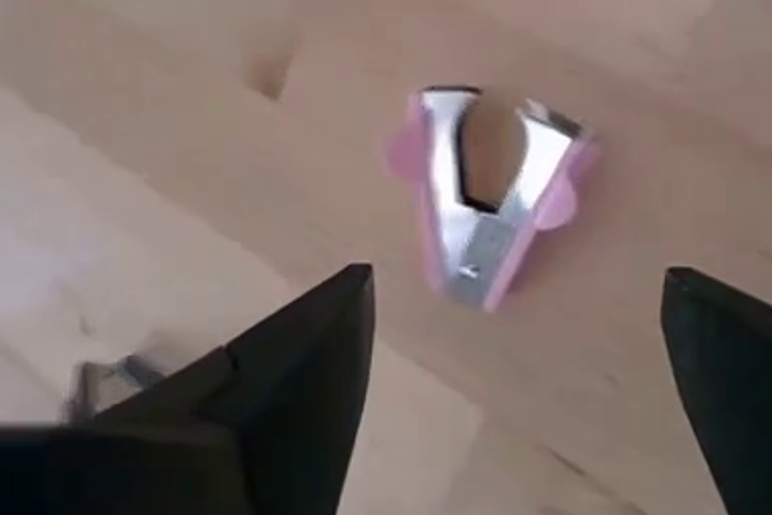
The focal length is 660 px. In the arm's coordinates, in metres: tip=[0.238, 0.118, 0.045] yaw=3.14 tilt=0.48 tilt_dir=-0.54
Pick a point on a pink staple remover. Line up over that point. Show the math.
Pink staple remover: at (477, 237)
Where the gripper would land: (602, 230)
Offset right in the picture: about -0.027 m
Offset up in the picture: about -0.001 m
Picture right, in the arm's axes = (cos(yaw), sin(yaw)) = (cos(3.14), sin(3.14)) = (-1.000, 0.002)
Picture up, in the arm's axes = (-sin(yaw), cos(yaw)) = (-0.002, -1.000)
Move = offset right * picture right + offset up * picture up = -0.027 * (-1.000, 0.002) + (-0.001) * (-0.002, -1.000) = (0.027, 0.001) m
New position = tip + move = (0.238, 0.118) + (0.027, 0.001) = (0.265, 0.119) m
Length of the move = sqrt(0.027^2 + 0.001^2) = 0.027 m
Lined up before the move (within 0.02 m)? 0.027 >= 0.02, so no
